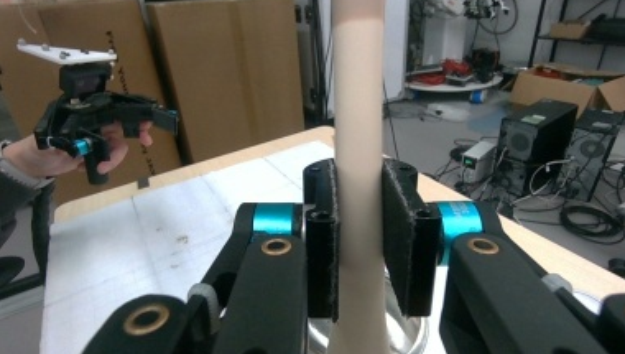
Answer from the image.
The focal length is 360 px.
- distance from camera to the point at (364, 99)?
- approximately 9.2 cm
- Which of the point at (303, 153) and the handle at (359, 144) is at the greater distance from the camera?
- the point at (303, 153)
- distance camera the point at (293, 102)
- approximately 217.6 cm
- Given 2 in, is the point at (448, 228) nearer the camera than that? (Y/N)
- N
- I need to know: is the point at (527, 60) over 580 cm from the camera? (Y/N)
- N
